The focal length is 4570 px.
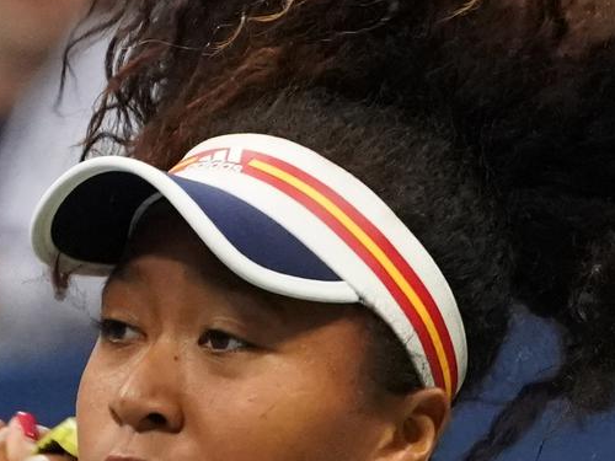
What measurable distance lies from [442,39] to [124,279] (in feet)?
1.48

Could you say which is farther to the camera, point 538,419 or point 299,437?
point 538,419

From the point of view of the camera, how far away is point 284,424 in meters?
3.83

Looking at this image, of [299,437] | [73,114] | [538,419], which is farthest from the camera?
[73,114]

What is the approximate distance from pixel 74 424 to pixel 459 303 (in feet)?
1.34

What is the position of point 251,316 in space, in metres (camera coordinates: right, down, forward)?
(-0.05, 0.07, 3.86)

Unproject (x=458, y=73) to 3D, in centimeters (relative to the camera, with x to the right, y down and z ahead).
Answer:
(14, -15, 428)

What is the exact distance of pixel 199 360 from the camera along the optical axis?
385 cm

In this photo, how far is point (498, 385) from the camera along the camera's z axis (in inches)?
181

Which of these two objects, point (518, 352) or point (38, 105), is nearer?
point (518, 352)

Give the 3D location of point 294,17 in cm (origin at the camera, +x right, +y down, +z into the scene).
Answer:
(-1, -20, 433)

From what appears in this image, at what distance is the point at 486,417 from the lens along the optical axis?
23.7 feet

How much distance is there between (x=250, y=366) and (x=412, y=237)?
9.4 inches

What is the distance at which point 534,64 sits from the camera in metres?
4.30

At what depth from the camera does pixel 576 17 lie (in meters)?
4.32

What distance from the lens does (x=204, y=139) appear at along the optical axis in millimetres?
4357

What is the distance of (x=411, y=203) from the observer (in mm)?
4062

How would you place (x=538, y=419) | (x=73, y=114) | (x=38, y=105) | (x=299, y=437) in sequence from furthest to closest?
(x=38, y=105), (x=73, y=114), (x=538, y=419), (x=299, y=437)

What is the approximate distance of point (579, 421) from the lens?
446 cm

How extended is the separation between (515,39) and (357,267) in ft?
1.57

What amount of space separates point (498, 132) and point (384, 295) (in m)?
0.44

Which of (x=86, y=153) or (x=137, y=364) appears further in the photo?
(x=86, y=153)

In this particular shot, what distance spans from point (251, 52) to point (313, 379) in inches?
23.4
